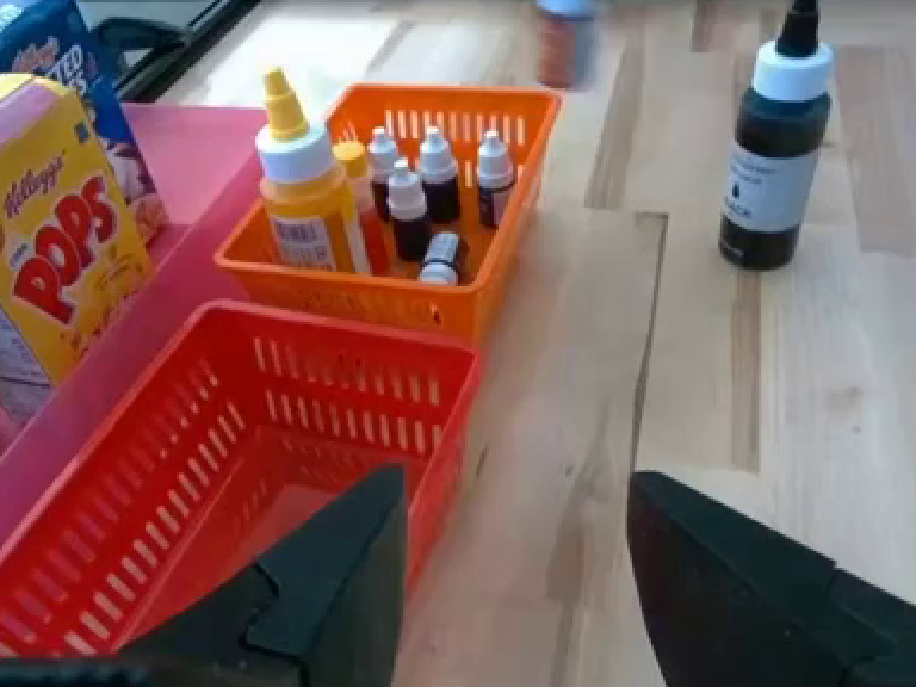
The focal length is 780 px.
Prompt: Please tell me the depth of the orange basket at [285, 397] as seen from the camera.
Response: Looking through the camera, the orange basket at [285, 397] is about 30.1 centimetres away.

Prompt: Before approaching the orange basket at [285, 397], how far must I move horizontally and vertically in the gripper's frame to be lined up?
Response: The alignment correction needed for the orange basket at [285, 397] in the gripper's own frame is 7.5 centimetres to the left and 5.9 centimetres down.

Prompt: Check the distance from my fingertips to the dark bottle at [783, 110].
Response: Distance from the fingertips to the dark bottle at [783, 110]: 25.7 centimetres.

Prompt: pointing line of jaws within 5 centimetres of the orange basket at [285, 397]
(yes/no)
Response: no

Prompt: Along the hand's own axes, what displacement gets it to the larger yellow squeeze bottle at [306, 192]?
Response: My fingers reach the larger yellow squeeze bottle at [306, 192] once I move 6.5 centimetres to the left, 1.8 centimetres up and 20.0 centimetres forward.

